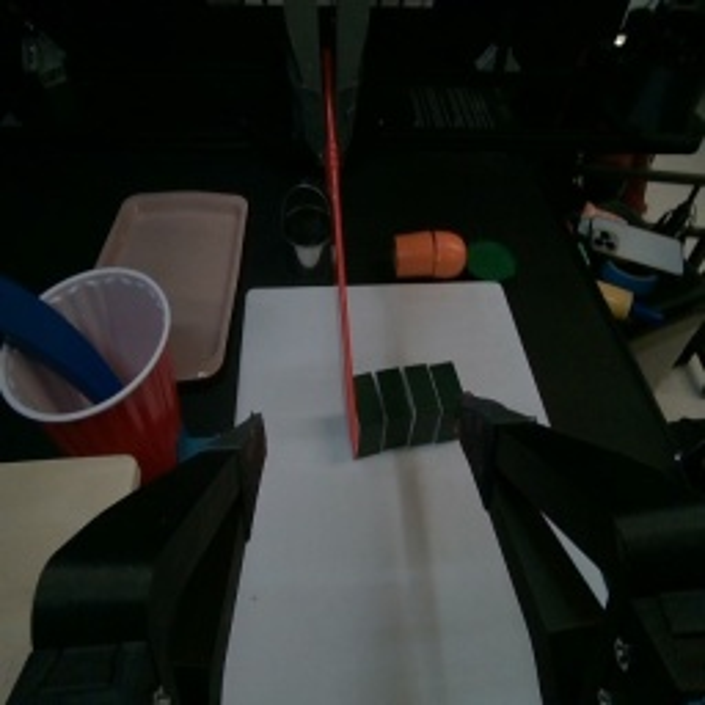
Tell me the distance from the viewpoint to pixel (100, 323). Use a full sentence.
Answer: In camera coordinates, pixel (100, 323) has a depth of 30.8 cm.
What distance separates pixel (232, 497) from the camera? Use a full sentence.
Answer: Seen from the camera, pixel (232, 497) lies at a depth of 11.1 cm.
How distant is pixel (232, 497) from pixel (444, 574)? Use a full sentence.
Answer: Going straight from pixel (444, 574) to pixel (232, 497) covers 24.5 cm.
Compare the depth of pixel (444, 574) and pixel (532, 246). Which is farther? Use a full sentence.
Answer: Depth comparison of pixel (444, 574) and pixel (532, 246): the farther is pixel (532, 246).
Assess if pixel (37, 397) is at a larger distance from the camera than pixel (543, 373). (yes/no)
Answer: No
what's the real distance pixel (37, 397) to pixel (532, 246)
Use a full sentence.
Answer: The direct distance between pixel (37, 397) and pixel (532, 246) works out to 50.7 cm.
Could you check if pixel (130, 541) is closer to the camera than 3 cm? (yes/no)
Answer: No
